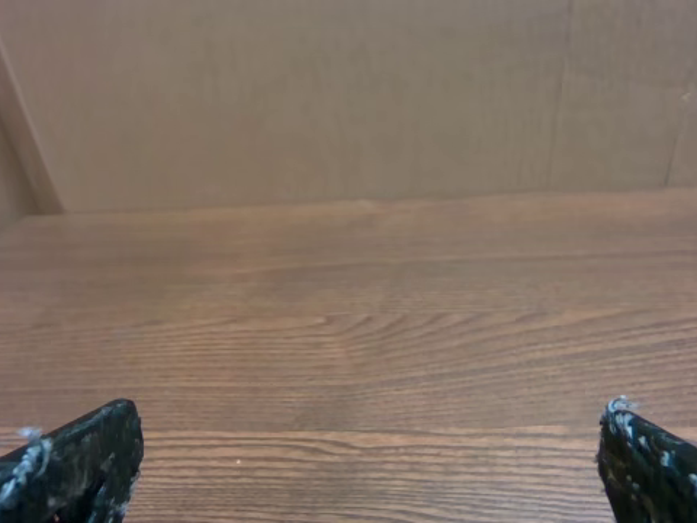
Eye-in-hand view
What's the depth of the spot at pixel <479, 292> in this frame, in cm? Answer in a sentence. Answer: From the viewpoint of this photo, the spot at pixel <479, 292> is 41.6 cm away.
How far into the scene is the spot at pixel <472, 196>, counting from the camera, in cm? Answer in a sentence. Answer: The camera sees the spot at pixel <472, 196> at a depth of 59.9 cm.
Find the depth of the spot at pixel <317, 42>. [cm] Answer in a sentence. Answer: The spot at pixel <317, 42> appears at a camera distance of 54.5 cm.
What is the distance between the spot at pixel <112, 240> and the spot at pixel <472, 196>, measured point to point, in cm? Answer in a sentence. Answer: The distance of the spot at pixel <112, 240> from the spot at pixel <472, 196> is about 45.6 cm.
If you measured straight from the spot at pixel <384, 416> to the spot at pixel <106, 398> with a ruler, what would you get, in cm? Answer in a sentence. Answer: A straight line from the spot at pixel <384, 416> to the spot at pixel <106, 398> would be 20.6 cm long.
